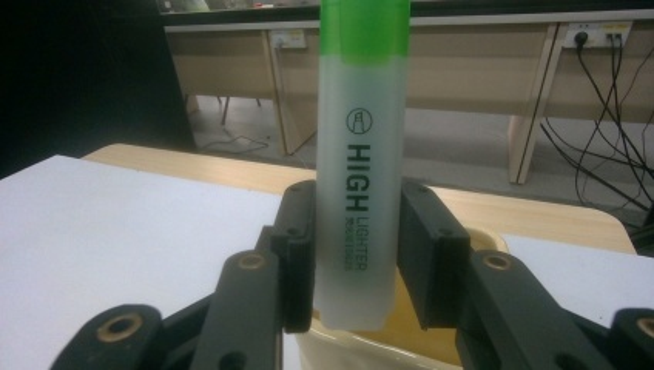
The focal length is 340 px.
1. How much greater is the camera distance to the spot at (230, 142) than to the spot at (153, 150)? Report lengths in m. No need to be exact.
Approximately 1.57 m
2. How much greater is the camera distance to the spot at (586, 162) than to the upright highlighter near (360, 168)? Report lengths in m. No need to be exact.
Approximately 1.64 m
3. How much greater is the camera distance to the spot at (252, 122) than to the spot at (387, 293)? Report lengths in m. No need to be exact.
Approximately 2.31 m
